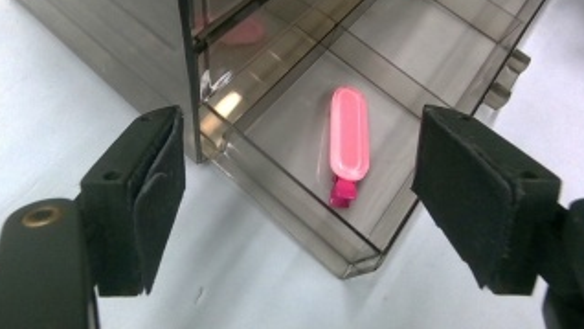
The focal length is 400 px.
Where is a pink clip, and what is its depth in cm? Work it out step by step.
Pixel: (349, 160)
Opposite edges: (330, 146), (367, 147)
Span in pixels = √((367 - 330)² + (147 - 146)²) = 37 px
Actual span ≈ 1.5 cm
Depth = focal length · actual span / span in pixels = 400 · 1.5 / 37 = 16.2 cm
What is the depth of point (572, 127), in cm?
18.9
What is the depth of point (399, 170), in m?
0.168
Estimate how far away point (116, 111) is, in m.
0.167
